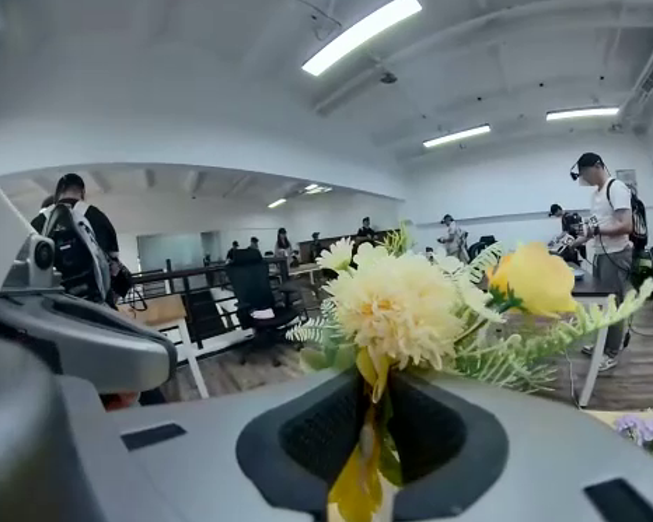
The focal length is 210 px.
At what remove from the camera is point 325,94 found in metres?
3.191

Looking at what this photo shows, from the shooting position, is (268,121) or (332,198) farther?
(332,198)

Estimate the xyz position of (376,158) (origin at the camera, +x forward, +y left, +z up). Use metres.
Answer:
(4.631, -1.109, 2.447)

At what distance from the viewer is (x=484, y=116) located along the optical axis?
10.136 feet

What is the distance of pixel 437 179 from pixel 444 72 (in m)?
2.953

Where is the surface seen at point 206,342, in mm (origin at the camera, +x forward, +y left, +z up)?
(2610, 1592, -1039)

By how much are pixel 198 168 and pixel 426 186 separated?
5164mm

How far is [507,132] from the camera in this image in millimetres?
3153

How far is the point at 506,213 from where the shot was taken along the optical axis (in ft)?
12.320

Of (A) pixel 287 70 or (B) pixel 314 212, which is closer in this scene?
(A) pixel 287 70

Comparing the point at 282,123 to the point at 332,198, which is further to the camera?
the point at 332,198

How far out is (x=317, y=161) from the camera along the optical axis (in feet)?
11.733

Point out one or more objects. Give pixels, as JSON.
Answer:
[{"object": "big yellow bloom", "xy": [393, 302]}]

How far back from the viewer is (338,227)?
23.315ft

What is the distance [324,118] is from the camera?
3649 millimetres

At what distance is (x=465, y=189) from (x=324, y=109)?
3821mm

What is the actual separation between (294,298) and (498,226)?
4.822 meters

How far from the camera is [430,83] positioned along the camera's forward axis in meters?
2.618
